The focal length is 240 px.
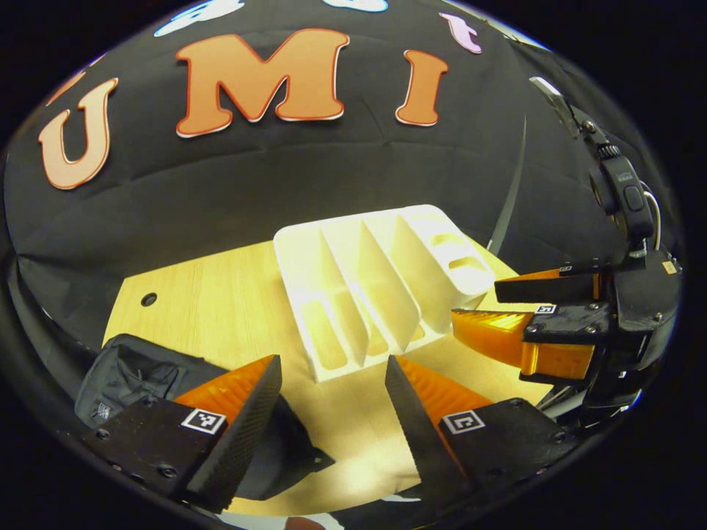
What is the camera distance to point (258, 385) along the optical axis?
0.093 meters

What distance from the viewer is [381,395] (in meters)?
0.347

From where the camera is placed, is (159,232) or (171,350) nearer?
(171,350)

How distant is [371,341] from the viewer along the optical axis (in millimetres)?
439

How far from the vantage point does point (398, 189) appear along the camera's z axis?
0.720m

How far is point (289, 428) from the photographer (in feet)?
0.881

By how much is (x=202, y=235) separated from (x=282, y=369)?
46.2cm

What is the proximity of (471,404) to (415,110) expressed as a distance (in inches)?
27.80

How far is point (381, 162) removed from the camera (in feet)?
2.025

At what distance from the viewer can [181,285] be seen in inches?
20.21

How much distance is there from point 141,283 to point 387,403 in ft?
2.481

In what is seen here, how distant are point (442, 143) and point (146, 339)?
3.384ft

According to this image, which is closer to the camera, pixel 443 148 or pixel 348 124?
pixel 348 124

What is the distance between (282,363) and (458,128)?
87.6 centimetres

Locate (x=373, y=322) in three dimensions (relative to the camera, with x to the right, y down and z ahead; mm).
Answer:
(42, 136, 476)

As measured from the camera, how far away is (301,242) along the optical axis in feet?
1.436

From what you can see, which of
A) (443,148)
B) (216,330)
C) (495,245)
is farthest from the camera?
(495,245)

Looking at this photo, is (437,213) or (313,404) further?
(437,213)

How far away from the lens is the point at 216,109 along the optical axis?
319 millimetres

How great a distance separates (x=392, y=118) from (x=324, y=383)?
0.719 m

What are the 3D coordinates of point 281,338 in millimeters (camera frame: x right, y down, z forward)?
(-140, 165, 429)

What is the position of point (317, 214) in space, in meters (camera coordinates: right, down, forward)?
(-0.106, -0.171, 0.679)

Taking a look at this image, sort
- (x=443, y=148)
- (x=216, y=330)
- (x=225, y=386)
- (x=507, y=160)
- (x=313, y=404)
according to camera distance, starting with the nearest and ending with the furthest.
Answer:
(x=225, y=386), (x=313, y=404), (x=216, y=330), (x=443, y=148), (x=507, y=160)
